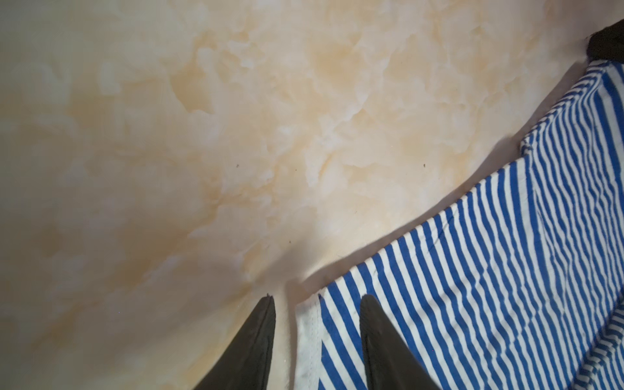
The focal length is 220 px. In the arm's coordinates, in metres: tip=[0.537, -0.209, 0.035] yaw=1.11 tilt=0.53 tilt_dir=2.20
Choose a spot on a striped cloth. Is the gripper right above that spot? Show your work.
Striped cloth: at (497, 286)
Going straight down, the gripper lands at: (302, 290)
Offset right in the image ≈ 0.144 m
Offset up in the image ≈ -0.017 m
Image right, in the arm's axes = (cos(yaw), sin(yaw)) = (cos(1.11), sin(1.11)) = (0.445, 0.896)
Image up, in the arm's axes = (-sin(yaw), cos(yaw)) = (-0.896, 0.445)
Move = offset right · image right + offset up · image up = 0.144 · (0.445, 0.896) + (-0.017) · (-0.896, 0.445) = (0.079, 0.121) m
New position = tip + move = (0.537, -0.209) + (0.079, 0.121) = (0.616, -0.088) m
Length of the move = √(0.079² + 0.121²) = 0.145 m
Lined up (within 0.02 m)? 0.145 ≥ 0.02, so no
